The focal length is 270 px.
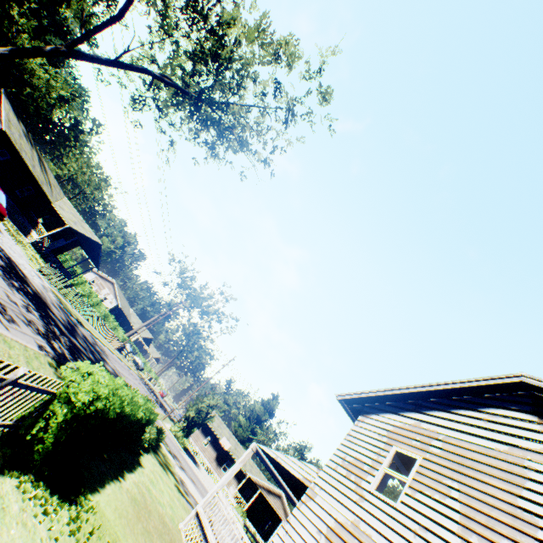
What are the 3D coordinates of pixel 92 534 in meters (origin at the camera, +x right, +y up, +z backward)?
(-3.77, -5.52, -5.70)

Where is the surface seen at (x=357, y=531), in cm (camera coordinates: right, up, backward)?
(233, -705, -736)

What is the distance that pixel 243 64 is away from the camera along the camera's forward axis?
14.8 metres

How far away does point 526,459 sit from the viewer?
653 centimetres

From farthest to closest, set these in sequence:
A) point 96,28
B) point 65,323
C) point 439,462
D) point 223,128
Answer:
point 223,128 → point 65,323 → point 96,28 → point 439,462

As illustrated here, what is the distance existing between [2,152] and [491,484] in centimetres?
5521

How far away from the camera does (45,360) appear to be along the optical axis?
989cm

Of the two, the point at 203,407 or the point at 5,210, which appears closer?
the point at 5,210

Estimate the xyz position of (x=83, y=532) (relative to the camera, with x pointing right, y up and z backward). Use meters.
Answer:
(-3.84, -5.34, -5.55)

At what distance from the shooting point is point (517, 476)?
6.35 m

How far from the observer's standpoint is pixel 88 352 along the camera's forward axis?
768 inches

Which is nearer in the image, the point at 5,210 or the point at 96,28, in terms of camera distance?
the point at 96,28

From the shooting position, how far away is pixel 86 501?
632cm

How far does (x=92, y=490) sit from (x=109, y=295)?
59715mm

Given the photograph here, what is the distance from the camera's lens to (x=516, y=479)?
6309mm

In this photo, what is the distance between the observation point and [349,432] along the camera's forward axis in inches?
419

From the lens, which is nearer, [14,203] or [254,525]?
[14,203]

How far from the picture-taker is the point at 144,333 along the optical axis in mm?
67812

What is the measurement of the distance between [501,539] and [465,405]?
3.63 metres

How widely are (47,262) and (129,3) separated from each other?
30.8 m

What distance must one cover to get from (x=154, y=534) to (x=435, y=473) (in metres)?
8.88

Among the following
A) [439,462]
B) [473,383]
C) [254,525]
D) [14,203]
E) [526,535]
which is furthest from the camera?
[254,525]

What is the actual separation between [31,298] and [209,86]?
1839 cm
